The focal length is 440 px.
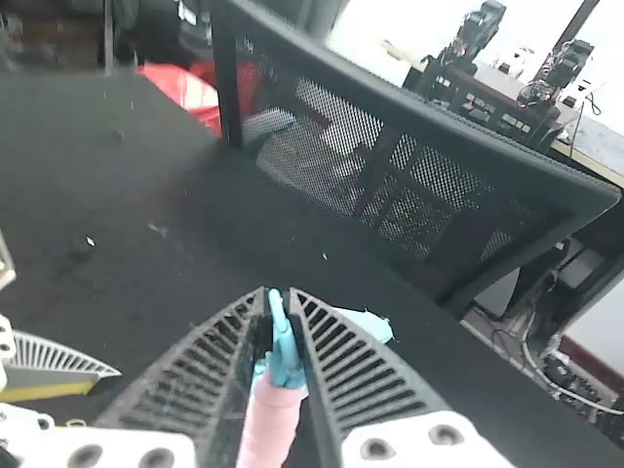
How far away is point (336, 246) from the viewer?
0.502 m

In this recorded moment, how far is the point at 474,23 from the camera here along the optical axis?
1.334 meters

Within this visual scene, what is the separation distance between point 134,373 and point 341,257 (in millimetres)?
245

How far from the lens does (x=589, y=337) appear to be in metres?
1.525

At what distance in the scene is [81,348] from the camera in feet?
1.072

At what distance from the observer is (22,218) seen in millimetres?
394

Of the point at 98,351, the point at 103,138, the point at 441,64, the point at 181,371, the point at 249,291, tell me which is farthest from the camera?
the point at 441,64

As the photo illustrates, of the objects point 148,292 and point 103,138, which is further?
point 103,138

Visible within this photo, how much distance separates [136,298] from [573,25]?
5.408 feet

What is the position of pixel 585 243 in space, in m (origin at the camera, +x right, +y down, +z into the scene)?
(0.904, 0.050, 1.443)

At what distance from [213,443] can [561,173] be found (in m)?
0.411

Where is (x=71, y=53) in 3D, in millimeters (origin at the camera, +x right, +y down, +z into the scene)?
(-968, -719, 1828)

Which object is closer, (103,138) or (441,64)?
(103,138)

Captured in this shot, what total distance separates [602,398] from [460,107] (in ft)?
3.396

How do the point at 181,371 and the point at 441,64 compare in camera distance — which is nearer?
the point at 181,371

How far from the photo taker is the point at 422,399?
0.086 m

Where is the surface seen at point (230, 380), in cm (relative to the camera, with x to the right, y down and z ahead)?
(-1.6, 3.2, 9.2)

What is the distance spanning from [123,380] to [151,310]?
0.065 m

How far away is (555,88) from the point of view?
1178 millimetres

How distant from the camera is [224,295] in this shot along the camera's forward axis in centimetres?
40.2

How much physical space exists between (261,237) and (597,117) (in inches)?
57.20

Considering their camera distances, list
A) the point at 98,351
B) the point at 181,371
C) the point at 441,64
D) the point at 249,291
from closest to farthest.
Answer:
1. the point at 181,371
2. the point at 98,351
3. the point at 249,291
4. the point at 441,64

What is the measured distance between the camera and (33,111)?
0.509m
